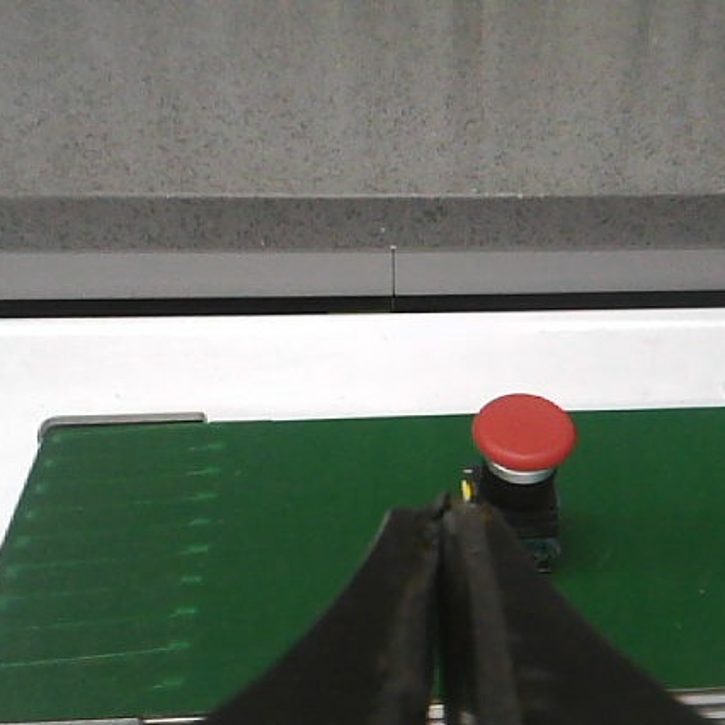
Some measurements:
estimated width of the red button located at x=525, y=433 (centimeters)	3.8
range to the red button located at x=525, y=433 (centimeters)	31.8
